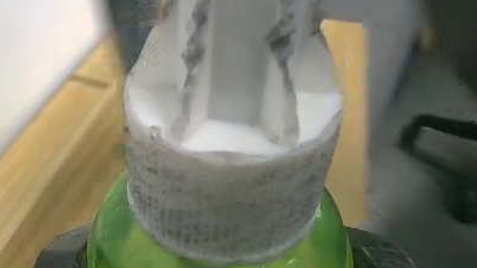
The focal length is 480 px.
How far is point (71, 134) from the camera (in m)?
0.396
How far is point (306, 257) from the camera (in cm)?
6.4
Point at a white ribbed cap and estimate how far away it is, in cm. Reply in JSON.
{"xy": [234, 102], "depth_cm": 5.3}
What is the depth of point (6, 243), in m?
0.312
